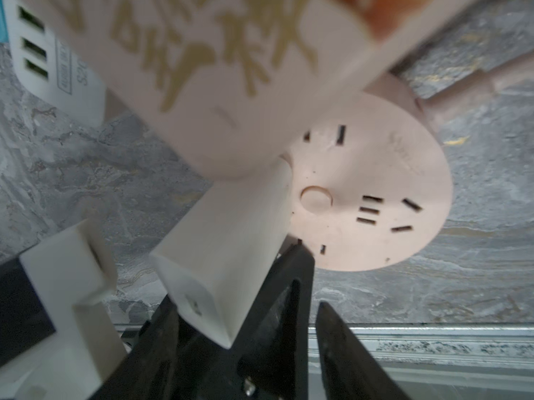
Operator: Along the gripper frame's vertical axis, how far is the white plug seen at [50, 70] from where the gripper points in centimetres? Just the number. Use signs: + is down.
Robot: -8.1
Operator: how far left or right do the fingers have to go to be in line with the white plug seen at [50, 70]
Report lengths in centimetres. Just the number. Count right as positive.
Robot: -9.4
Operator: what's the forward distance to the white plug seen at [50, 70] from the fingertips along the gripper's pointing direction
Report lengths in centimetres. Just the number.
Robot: 5.8
